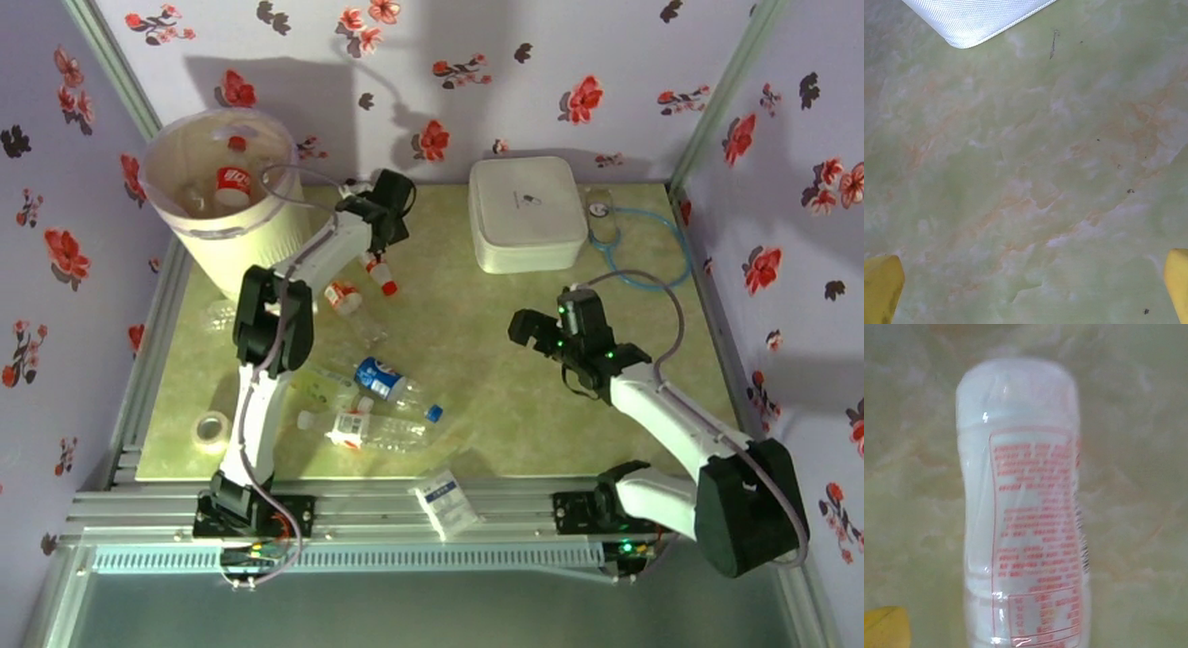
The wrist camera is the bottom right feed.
Give the depth of the point at column 1037, row 520 relative to the camera.
~0.123 metres
Assess if the red-print label at column 1025, row 552 is at a larger distance from the camera than the point at column 1068, row 352.
no
Need depth of the point at column 1131, row 368 from the camera.
~0.201 metres
For this photo, is the point at column 1007, row 504 or the point at column 928, row 605 closer to the camera?
the point at column 1007, row 504
What's the camera depth reading for the point at column 1073, row 540?
~0.129 metres
Depth reading at the point at column 994, row 393?
~0.129 metres
